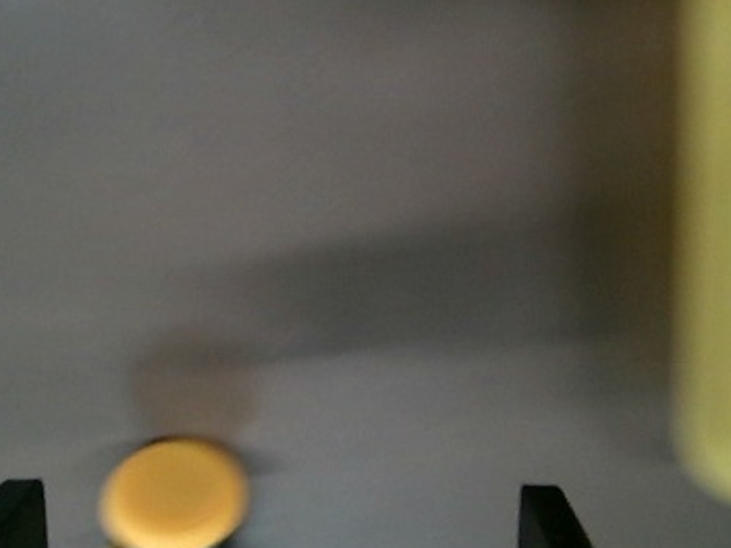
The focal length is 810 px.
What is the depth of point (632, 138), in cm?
19.5
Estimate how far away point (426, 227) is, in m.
0.21
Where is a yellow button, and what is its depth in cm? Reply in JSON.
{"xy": [177, 499], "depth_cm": 22.7}
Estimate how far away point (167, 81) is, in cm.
19.2
